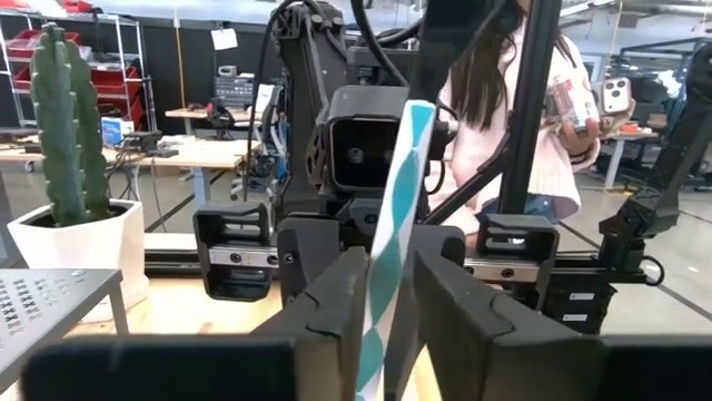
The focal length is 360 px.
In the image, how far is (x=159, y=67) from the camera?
414.7cm

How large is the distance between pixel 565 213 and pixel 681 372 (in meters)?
0.832

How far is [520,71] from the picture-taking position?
0.524 metres

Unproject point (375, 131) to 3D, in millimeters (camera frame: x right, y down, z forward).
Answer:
(8, -34, 172)

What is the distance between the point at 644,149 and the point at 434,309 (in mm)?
4827

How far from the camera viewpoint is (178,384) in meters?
0.036

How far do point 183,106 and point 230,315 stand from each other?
4.401 m

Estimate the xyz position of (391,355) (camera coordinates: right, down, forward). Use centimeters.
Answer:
(1.2, 5.5, 13.0)

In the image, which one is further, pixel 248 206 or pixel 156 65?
pixel 156 65

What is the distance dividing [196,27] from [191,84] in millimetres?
647

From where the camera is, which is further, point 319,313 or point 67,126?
point 67,126

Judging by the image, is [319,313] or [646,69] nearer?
[319,313]

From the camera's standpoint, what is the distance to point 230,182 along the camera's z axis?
3593 mm

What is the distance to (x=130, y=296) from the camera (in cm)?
51.4

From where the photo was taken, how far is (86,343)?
35mm

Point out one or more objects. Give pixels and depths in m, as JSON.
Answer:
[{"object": "stick", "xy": [395, 212], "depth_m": 0.103}]

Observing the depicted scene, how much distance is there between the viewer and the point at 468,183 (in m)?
0.594

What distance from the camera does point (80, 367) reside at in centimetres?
3.5
